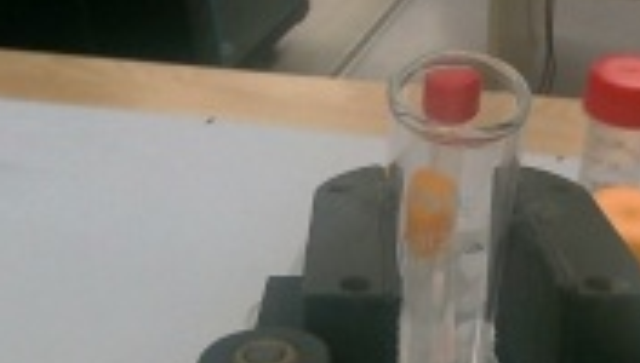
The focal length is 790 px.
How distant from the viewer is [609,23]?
7.147ft

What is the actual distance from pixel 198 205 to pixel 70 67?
254 millimetres

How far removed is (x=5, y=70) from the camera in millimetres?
609

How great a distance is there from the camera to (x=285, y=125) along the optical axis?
19.77 inches

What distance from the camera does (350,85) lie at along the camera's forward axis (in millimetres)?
539

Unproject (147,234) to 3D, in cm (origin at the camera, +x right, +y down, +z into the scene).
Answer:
(-8.2, 2.6, 38.7)

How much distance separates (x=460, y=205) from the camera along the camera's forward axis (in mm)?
88

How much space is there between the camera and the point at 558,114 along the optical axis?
480mm

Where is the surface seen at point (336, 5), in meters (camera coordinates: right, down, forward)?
(0.056, -0.527, 2.432)

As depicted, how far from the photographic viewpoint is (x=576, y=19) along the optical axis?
220.8 cm

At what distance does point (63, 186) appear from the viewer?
42.9 cm

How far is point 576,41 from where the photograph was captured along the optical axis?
2091 millimetres

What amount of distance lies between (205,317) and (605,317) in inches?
10.70

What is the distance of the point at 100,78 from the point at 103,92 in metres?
0.02

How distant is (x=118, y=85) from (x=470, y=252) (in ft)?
1.68

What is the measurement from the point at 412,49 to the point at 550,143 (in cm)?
172.5

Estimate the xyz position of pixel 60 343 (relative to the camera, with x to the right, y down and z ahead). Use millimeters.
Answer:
(-105, 67, 329)
